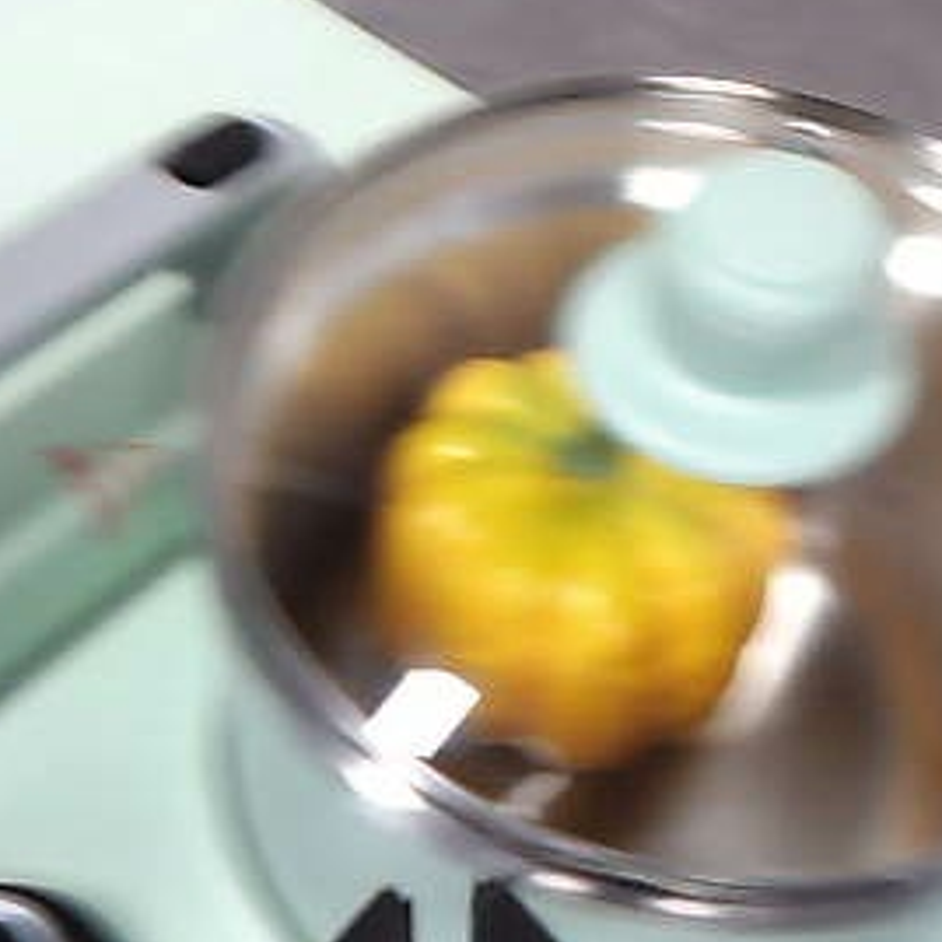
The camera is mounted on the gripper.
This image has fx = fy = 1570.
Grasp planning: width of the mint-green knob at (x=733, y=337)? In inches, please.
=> Best guess: 1.7 in.
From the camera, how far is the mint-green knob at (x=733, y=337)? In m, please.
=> Approximately 0.207 m.
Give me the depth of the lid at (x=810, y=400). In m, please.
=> 0.216 m, roughly.
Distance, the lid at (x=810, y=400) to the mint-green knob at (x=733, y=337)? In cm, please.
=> About 1.7 cm apart.
